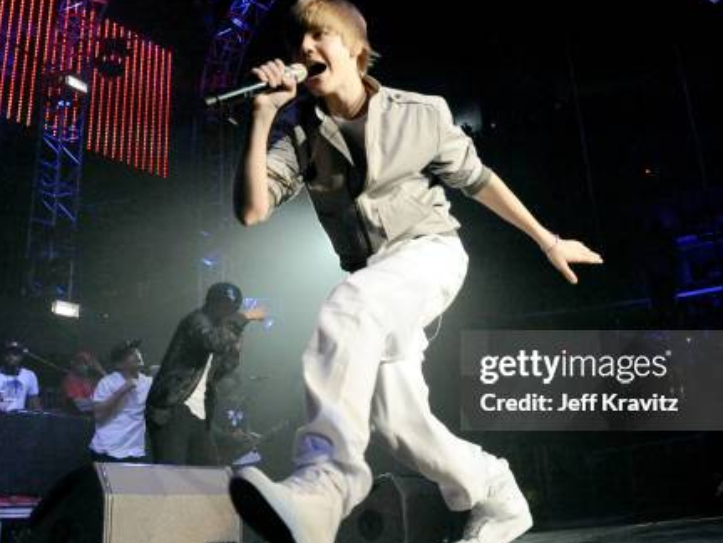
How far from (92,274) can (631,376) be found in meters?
8.40

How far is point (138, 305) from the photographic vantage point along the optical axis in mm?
11350

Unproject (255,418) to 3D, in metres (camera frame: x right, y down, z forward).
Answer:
(-1.51, 2.08, 10.29)

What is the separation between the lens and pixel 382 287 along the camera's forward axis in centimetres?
170

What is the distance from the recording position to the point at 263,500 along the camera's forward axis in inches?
51.4

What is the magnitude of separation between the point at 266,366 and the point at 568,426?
4584mm

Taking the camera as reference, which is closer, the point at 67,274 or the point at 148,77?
the point at 67,274

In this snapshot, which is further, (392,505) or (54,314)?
(54,314)

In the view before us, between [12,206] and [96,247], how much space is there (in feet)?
5.18

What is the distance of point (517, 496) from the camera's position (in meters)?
2.18

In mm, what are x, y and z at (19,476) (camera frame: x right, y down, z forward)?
(-2486, 1490, 5288)

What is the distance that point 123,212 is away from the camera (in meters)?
12.4

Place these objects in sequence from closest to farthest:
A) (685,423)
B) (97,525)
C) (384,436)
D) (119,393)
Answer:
1. (384,436)
2. (97,525)
3. (119,393)
4. (685,423)

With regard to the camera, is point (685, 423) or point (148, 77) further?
point (148, 77)

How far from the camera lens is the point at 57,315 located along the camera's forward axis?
31.2 ft

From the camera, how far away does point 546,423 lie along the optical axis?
9.09 m

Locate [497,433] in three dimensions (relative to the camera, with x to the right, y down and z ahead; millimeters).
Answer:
(1748, 2069, 9269)

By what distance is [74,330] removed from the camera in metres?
9.97

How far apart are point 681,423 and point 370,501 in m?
6.14

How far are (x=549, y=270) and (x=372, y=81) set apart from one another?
913 cm

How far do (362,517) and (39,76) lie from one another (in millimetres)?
9153

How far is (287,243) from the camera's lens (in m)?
12.1

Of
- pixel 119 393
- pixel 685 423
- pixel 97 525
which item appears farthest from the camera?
pixel 685 423
